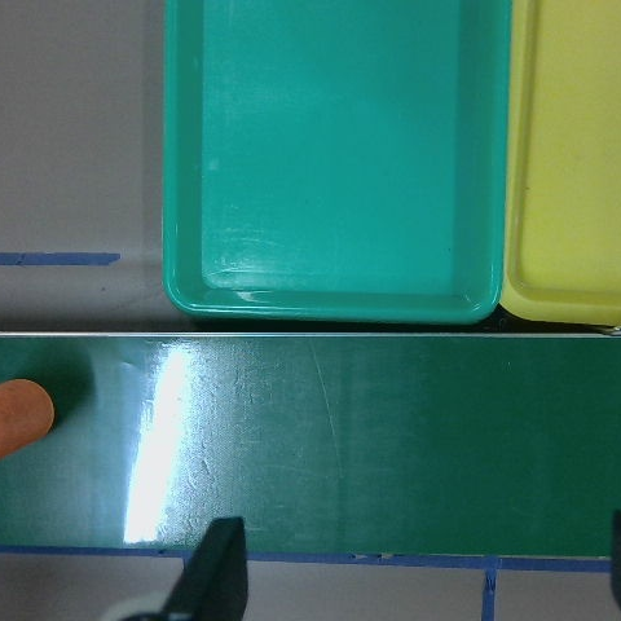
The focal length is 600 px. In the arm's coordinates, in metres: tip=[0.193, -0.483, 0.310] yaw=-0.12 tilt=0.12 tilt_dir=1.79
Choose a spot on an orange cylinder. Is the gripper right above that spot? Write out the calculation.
Orange cylinder: at (8, 414)
Where the gripper would land: (415, 397)
Offset right in the image ≈ -0.254 m
Offset up in the image ≈ 0.001 m
Image right, in the arm's axes = (cos(yaw), sin(yaw)) = (cos(-0.12), sin(-0.12)) = (0.993, -0.120)
Image up, in the arm's axes = (-sin(yaw), cos(yaw)) = (0.120, 0.993)
Move = offset right * image right + offset up * image up = -0.254 * (0.993, -0.120) + 0.001 * (0.120, 0.993) = (-0.252, 0.031) m
Target = tip + move = (0.193, -0.483) + (-0.252, 0.031) = (-0.059, -0.452) m
Length of the move = sqrt((-0.252)^2 + 0.031^2) = 0.254 m
Lined up (within 0.02 m)? 0.254 >= 0.02, so no
